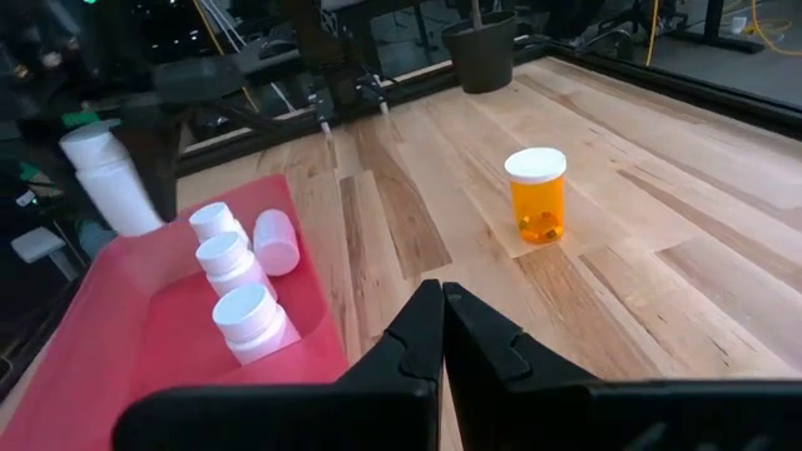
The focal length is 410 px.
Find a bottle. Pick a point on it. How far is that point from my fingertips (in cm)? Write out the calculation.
Where the fingertips would meet: pixel (449, 293), depth ≈ 10.9 cm
Bottle: pixel (229, 263), depth ≈ 31.1 cm
Forward = object depth - fingertip depth = 31.1 - 10.9 = 20.2 cm
Right of the fingertips ≈ -14.9 cm
Down from the fingertips ≈ 1.1 cm
Total distance = sqrt(forward^2 + right^2 + down^2) = sqrt(20.2^2 + (-14.9)^2 + 1.1^2) = 25.1 cm
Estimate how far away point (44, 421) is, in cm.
24.2
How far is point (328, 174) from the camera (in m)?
0.56
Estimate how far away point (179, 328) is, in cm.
36.2
